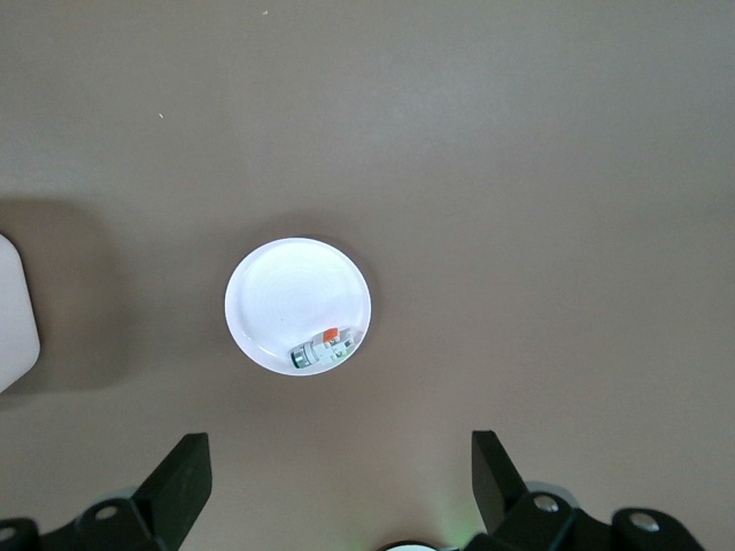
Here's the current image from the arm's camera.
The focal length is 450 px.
The 3D distance between pixel column 347, row 365 and pixel column 198, row 302 comes to 21.3cm.
A string stretched from pixel column 579, row 416 to pixel column 217, row 292 would measure 53.6cm.
Between pixel column 342, row 491 and pixel column 397, row 158, the more distant from the lens is pixel column 342, row 491.
The range from the camera to pixel column 217, row 292 is 57.2cm.
The camera is separated from pixel column 579, row 416 by 63.9cm.
The z-distance from the camera to pixel column 347, row 365 is 60.4cm.
Measured from the camera, pixel column 554, row 209 is 56.1cm away.
Judging by eye, pixel column 198, row 302 is 57.4cm from the camera.
